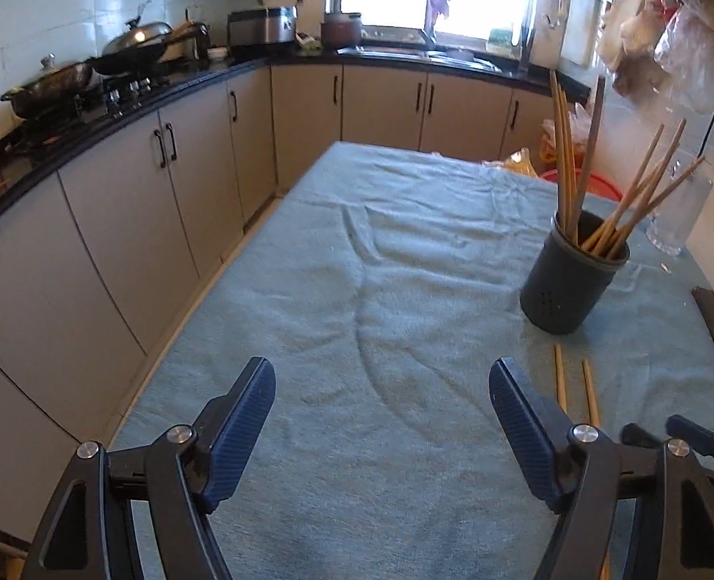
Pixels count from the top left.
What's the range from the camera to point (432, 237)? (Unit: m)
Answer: 0.403
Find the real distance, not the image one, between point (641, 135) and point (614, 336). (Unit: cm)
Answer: 86.9
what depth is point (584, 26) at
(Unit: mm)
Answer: 967
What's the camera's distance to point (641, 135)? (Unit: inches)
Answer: 27.8
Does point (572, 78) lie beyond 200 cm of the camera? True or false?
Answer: false
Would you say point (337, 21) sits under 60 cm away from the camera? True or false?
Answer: false
